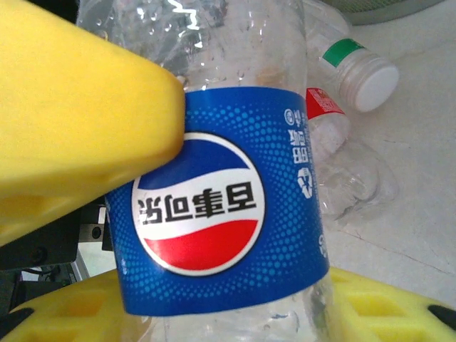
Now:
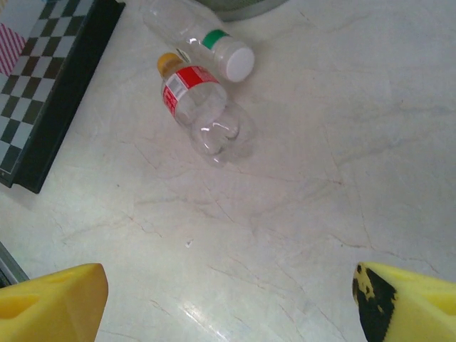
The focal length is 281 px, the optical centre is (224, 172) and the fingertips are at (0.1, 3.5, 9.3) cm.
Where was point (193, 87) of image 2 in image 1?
[313, 119]
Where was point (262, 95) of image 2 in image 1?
[402, 131]
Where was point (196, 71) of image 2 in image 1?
[315, 97]
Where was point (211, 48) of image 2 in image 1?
[336, 65]
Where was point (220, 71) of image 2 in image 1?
[346, 97]
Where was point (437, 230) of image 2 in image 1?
out of view
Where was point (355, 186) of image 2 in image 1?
out of view
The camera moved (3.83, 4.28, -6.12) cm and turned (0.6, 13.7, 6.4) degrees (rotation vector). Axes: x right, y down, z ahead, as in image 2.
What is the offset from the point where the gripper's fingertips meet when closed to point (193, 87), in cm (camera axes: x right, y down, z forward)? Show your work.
In image 1: (313, 119)
Lens distortion: small
Without the rotation = (313, 119) rotated by (-0.6, -13.7, -6.4) degrees = (237, 119)
Shift in x = 237 - 193 = 44 px
Pixels from centre = 237 - 224 = 13 px
Depth = (focal length × move right - pixels from centre × move ahead) / shift = (281 × 3.83 - 13 × (-6.12)) / 44 = (1076.23 - (-79.56)) / 44 = 1155.79 / 44 = 26.3 cm
Right of the camera = (x - centre x) × depth / focal length = (193 - 224) × 26.3 / 281 = -2.9 cm
Down from the camera = (y - centre y) × depth / focal length = (87 - 172) × 26.3 / 281 = -8.0 cm
Offset = (right, down, depth) - fingertips = (-2.9, -8.0, 26.3) - (0.1, 3.5, 9.3) = (-3.0, -11.5, 17.0) cm
Would the fingertips close on that exact spot? no
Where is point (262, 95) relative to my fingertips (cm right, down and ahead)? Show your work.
In image 1: (402, 131)
Lens distortion: small
Without the rotation = (402, 131) rotated by (-0.6, -13.7, -6.4) degrees = (314, 124)
Shift in x = 314 - 262 = 52 px
Pixels from centre = 314 - 224 = 90 px
Depth = (focal length × move right - pixels from centre × move ahead) / shift = (281 × 3.83 - 90 × (-6.12)) / 52 = (1076.23 - (-550.8)) / 52 = 1627.03 / 52 = 31.3 cm
Right of the camera = (x - centre x) × depth / focal length = (262 - 224) × 31.3 / 281 = 4.2 cm
Down from the camera = (y - centre y) × depth / focal length = (95 - 172) × 31.3 / 281 = -8.6 cm
Offset = (right, down, depth) - fingertips = (4.2, -8.6, 31.3) - (0.1, 3.5, 9.3) = (4.1, -12.1, 22.0) cm
Would the fingertips close on that exact spot? no
